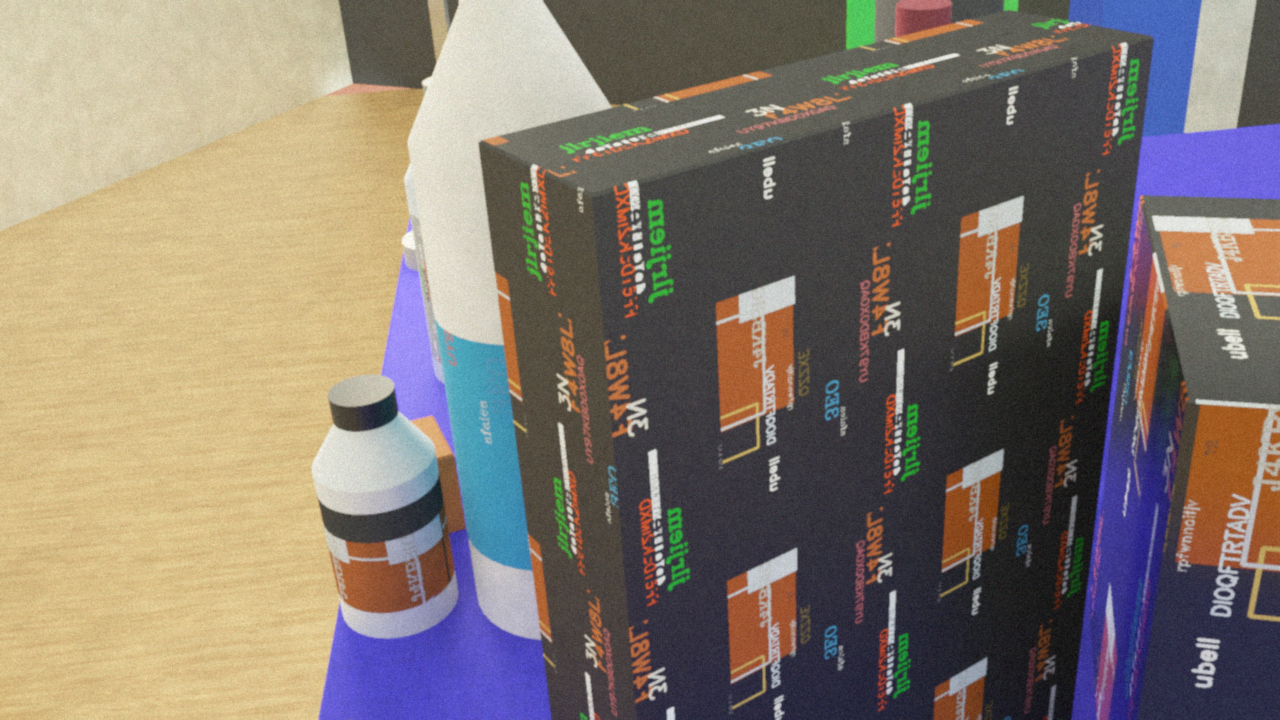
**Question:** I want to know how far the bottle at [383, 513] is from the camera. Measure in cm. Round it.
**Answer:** 57 centimeters

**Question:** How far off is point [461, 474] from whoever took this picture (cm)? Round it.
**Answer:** 58 centimeters

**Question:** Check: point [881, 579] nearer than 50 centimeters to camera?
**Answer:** Yes

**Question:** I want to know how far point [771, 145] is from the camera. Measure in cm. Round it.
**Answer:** 31 centimeters

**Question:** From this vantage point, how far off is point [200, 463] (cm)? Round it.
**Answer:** 259 centimeters

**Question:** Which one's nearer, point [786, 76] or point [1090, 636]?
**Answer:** Point [786, 76]

